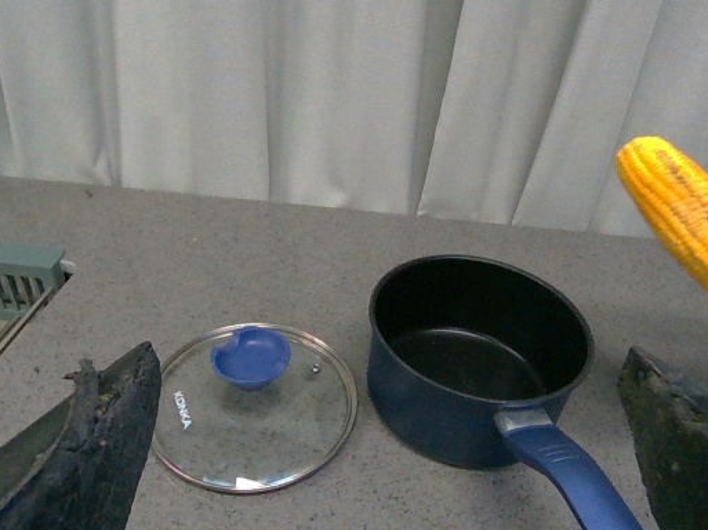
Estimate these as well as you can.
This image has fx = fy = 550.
**Question:** What is the direct line distance between the spot at x=667, y=377 and the spot at x=413, y=336 (millimetres)? Answer in JSON.
**Answer:** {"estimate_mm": 434}

**Question:** What is the direct line distance between the spot at x=152, y=467 and the spot at x=367, y=387 (millimetres)? Answer in JSON.
**Answer:** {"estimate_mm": 182}

**Question:** What is the direct line distance between the spot at x=457, y=243 and the spot at x=402, y=14 (millimetres)? Answer in JSON.
**Answer:** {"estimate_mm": 271}

**Question:** What's nearer the camera in this picture, the spot at x=152, y=467 or the spot at x=402, y=14? Answer in JSON.
**Answer:** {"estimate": "spot at x=152, y=467"}

**Question:** Range to the spot at x=457, y=243 (millimetres)? Answer in JSON.
**Answer:** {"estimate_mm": 685}

**Question:** Is the spot at x=367, y=387 nearer to the camera than the spot at x=80, y=467, or the other way round? Answer in JSON.
**Answer:** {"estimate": "spot at x=80, y=467"}

**Question:** The spot at x=413, y=336 — depth (millimetres)? Answer in JSON.
**Answer:** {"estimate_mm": 520}

